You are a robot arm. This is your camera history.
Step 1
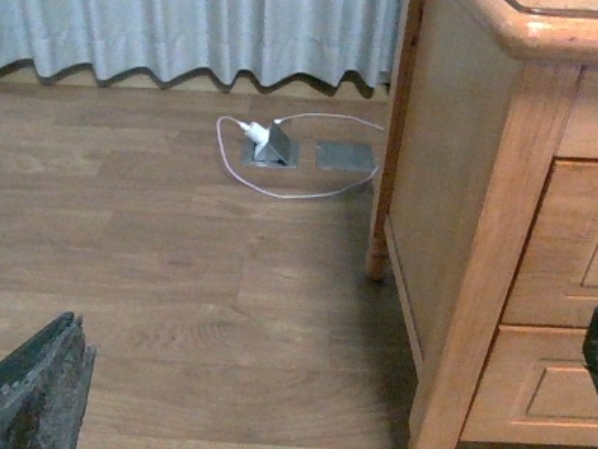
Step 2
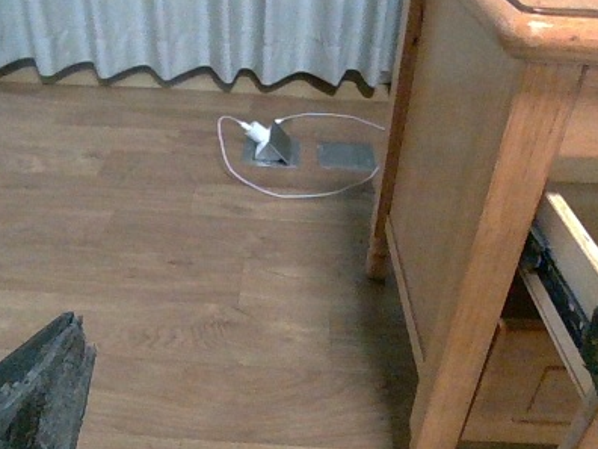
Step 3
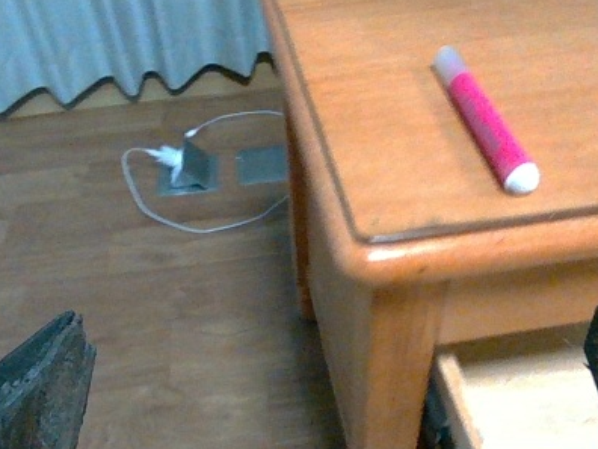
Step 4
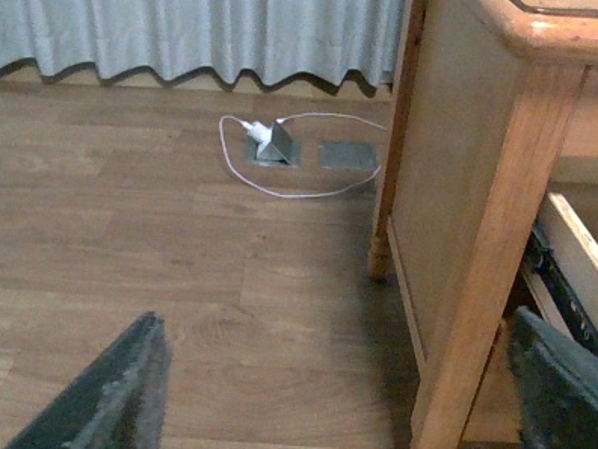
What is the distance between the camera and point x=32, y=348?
roughly 82.5 cm
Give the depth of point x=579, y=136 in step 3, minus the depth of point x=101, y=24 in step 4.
-119.4 cm
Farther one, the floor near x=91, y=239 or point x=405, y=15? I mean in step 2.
the floor near x=91, y=239
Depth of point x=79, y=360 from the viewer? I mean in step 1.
roughly 9.5 cm
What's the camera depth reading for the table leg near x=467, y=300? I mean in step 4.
roughly 48.1 cm
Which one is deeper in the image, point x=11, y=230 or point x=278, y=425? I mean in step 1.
point x=11, y=230
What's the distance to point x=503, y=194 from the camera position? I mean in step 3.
roughly 30.1 cm
